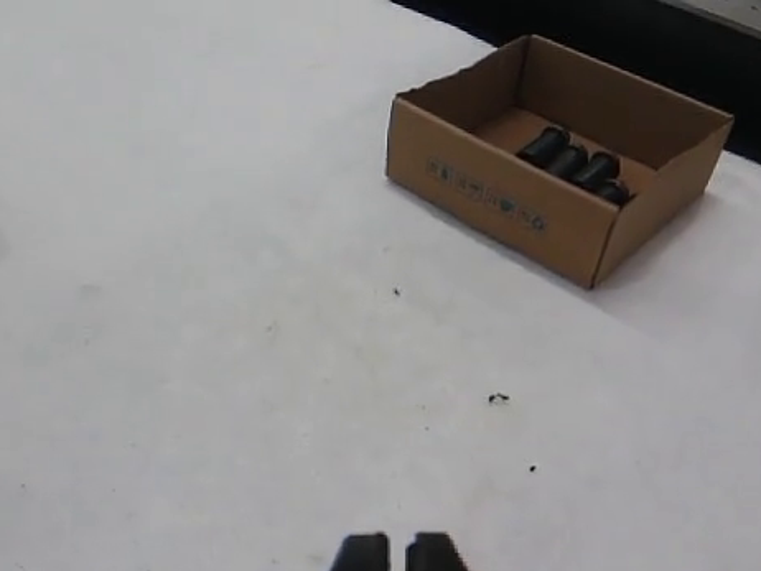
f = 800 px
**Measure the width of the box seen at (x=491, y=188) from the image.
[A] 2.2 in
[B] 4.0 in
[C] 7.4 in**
C

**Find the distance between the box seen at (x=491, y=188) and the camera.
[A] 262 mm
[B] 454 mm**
B

